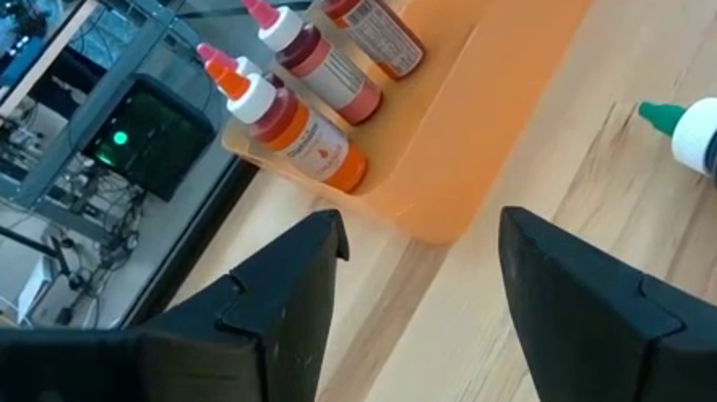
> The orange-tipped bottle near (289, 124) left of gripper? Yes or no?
yes
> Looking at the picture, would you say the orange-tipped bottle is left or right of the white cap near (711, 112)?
left
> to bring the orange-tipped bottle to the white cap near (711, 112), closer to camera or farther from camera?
closer
